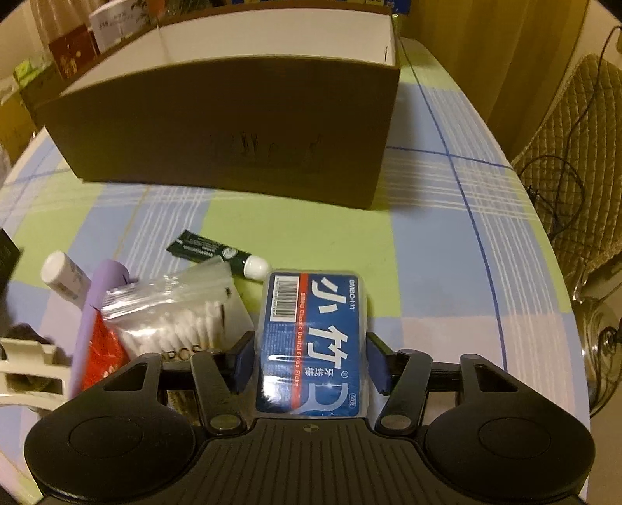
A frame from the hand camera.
I want to know how far the spot at pixel (549, 220) is from the camera. (in centimeters) Digits only.
Answer: 56
Please tell me whether the spot at pixel (294, 180) or the spot at pixel (314, 38) is farther from the camera.
Answer: spot at pixel (314, 38)
Checking: how far is the spot at pixel (299, 108) from my camera right now (centimeters)? Digits only.
Answer: 15
From where this photo was taken, how far away is the spot at pixel (215, 44) (centimeters)? Digits only.
Answer: 31
Need to know the nearer one: the spot at pixel (344, 231) or the spot at pixel (285, 324).
Answer: spot at pixel (285, 324)
